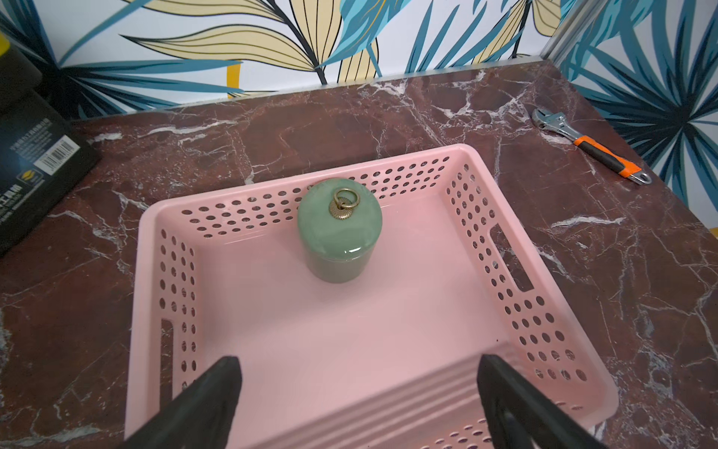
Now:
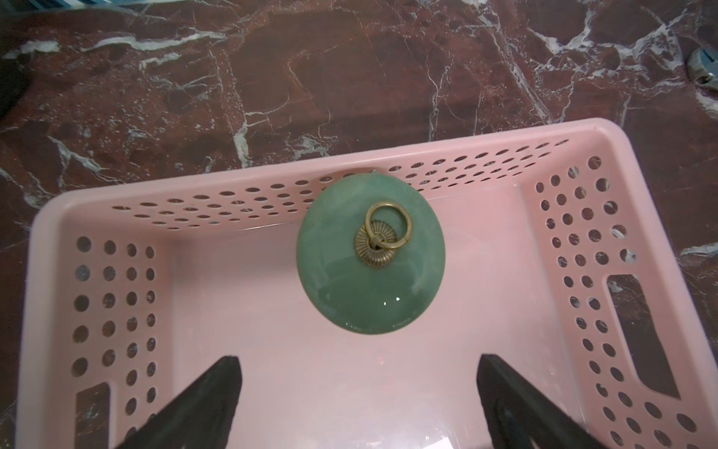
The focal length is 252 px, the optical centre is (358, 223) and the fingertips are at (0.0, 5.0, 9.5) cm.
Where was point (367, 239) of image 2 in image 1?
[336, 205]
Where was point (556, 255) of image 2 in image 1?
[465, 230]
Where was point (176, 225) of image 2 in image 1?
[211, 231]
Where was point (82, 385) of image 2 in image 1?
[163, 315]
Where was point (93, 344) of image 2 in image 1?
[167, 293]
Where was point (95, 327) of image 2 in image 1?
[168, 284]
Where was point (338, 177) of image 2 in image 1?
[317, 185]
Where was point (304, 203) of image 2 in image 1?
[297, 210]
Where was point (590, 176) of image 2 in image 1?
[467, 175]
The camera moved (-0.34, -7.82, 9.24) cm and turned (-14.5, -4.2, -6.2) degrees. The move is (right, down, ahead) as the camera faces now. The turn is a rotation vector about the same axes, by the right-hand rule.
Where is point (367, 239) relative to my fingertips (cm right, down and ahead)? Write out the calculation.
Match in image 1: (336, 205)
Lens distortion: small
Without the rotation = (336, 205) rotated by (14.5, 4.2, 6.2) degrees = (360, 137)
Shift in y = 137 - 239 = -102 px
Pixels from centre = 137 - 223 = -86 px
Depth = (focal length * move down - pixels from centre * move ahead) / shift = (252 * (-7.82) - (-86) * 9.24) / (-102) = (-1970.64 - (-794.64)) / (-102) = -1176 / (-102) = 11.5 cm
Right of the camera = (x - centre x) * depth / focal length = (367 - 358) * 11.5 / 252 = 0.4 cm
Down from the camera = (y - centre y) * depth / focal length = (239 - 223) * 11.5 / 252 = 0.7 cm
From the fingertips = (right, down, depth) - fingertips = (0.4, 0.7, 11.5) - (0.0, 5.0, 9.5) = (0.4, -4.3, 2.0) cm
Would closing now pinch that exact spot? no
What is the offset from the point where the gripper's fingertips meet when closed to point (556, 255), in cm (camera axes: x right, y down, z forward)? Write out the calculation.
Match in image 1: (465, 230)
Lens distortion: small
Without the rotation = (465, 230) rotated by (14.5, 4.2, 6.2) degrees = (492, 178)
Shift in y = 178 - 255 = -77 px
Pixels from centre = 178 - 223 = -45 px
Depth = (focal length * move down - pixels from centre * move ahead) / shift = (252 * (-7.82) - (-45) * 9.24) / (-77) = (-1970.64 - (-415.8)) / (-77) = -1554.84 / (-77) = 20.2 cm
Right of the camera ~ 16.0 cm
Down from the camera ~ 2.4 cm
From the fingertips = (right, down, depth) - fingertips = (16.0, 2.4, 20.2) - (0.0, 5.0, 9.5) = (16.0, -2.6, 10.7) cm
Would closing now pinch that exact spot? no
